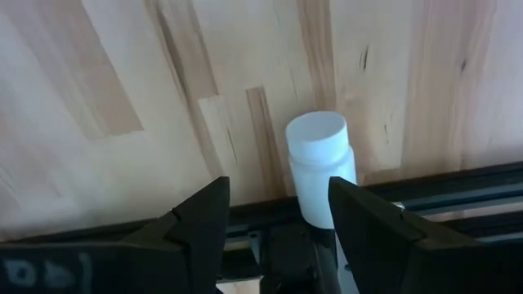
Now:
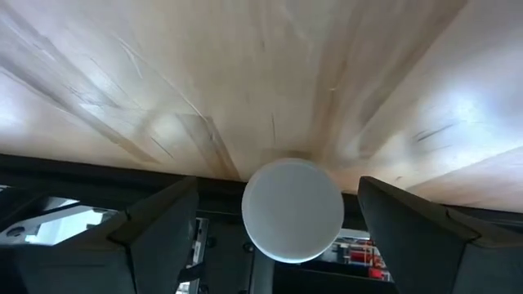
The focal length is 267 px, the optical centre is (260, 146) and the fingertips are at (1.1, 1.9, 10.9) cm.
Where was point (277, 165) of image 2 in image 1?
[297, 119]
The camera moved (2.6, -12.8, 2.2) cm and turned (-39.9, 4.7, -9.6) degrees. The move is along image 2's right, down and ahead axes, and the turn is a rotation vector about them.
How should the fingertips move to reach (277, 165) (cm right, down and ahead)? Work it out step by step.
In image 1: (297, 119)
Lens distortion: small
Without the rotation = (297, 119) rotated by (39.9, -4.7, 9.6) degrees = (310, -115)
Parallax in y = -115 - 165 = -280 px
Pixels from centre = -115 - 146 = -261 px
Depth = (focal length * move down - pixels from centre * move ahead) / parallax = (267 * (-12.8) - (-261) * 2.2) / (-280) = (-3417.6 - (-574.2)) / (-280) = -2843.4 / (-280) = 10.2 cm
Right of the camera = (x - centre x) * depth / focal length = (277 - 260) * 10.2 / 267 = 0.6 cm
Down from the camera = (y - centre y) * depth / focal length = (165 - 146) * 10.2 / 267 = 0.7 cm
Offset = (right, down, depth) - fingertips = (0.6, 0.7, 10.2) - (1.1, 1.9, 10.9) = (-0.5, -1.2, -0.7) cm
Would closing now pinch that exact spot? maybe
